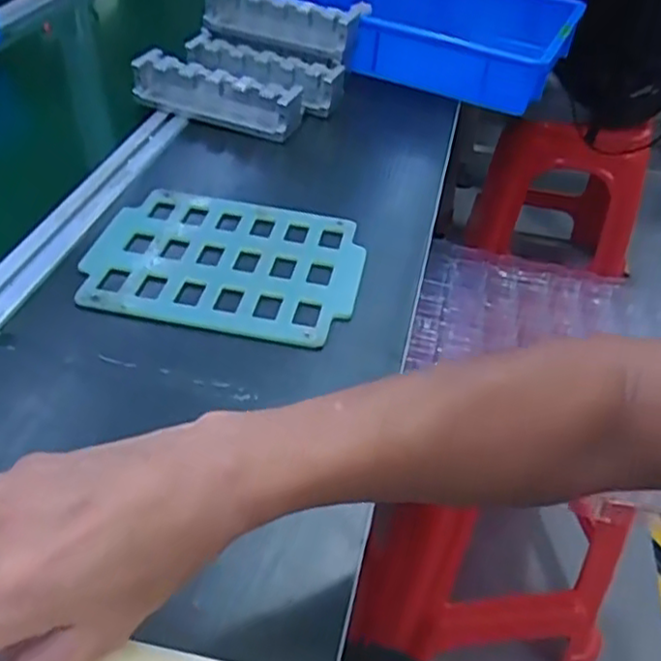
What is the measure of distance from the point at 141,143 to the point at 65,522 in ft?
1.896

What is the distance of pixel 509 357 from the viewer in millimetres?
340

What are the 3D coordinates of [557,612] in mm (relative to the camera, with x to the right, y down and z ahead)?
(323, 400, 983)

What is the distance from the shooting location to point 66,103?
121.5 cm

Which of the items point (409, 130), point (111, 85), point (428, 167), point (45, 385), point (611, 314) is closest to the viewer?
point (45, 385)

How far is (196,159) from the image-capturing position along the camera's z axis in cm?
82.2

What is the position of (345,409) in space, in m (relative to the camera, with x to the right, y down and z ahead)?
(0.007, 0.037, 0.324)

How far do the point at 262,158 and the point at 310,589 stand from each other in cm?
53.1

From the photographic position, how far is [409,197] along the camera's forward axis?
734mm

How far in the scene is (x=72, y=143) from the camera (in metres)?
1.236

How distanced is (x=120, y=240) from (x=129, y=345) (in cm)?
13.4

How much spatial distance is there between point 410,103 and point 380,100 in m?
0.040

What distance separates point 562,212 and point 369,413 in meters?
1.881

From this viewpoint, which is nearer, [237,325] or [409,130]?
[237,325]

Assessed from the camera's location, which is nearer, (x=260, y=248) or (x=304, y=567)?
(x=304, y=567)

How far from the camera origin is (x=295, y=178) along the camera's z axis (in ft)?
2.610

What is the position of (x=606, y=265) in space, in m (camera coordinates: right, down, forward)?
(0.873, -0.205, 2.205)

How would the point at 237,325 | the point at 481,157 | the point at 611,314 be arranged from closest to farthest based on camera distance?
1. the point at 237,325
2. the point at 611,314
3. the point at 481,157

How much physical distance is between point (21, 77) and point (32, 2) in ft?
0.392

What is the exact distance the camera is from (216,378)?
1.631 feet

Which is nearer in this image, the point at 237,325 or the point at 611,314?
the point at 237,325

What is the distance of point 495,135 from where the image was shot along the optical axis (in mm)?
2156

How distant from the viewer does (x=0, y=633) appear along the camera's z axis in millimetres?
251
